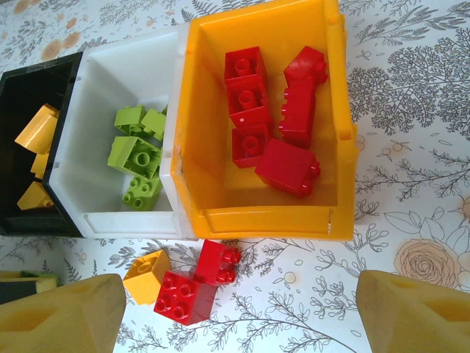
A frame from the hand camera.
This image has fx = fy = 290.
Determine whether the red lego at (x=288, y=167) or the orange container at (x=228, y=201) is closer to the gripper's fingertip.
a: the orange container
b: the red lego
b
Where do I need to move, side to side and up and down, to be pointing at the white container at (x=133, y=71)?
a: right by 10.7 cm, up by 4.5 cm
b: left by 10.7 cm, up by 4.5 cm
c: right by 10.7 cm, down by 4.5 cm
d: left by 10.7 cm, down by 4.5 cm
b
How far are the gripper fingertips from the orange-yellow lego at (x=142, y=279)?
a: 34.5 cm
b: 17.7 cm
c: 67.3 cm
b
Tell me the along-axis distance from the gripper's tips to the white container at (x=133, y=71).
a: 24.6 cm
b: 16.3 cm
a
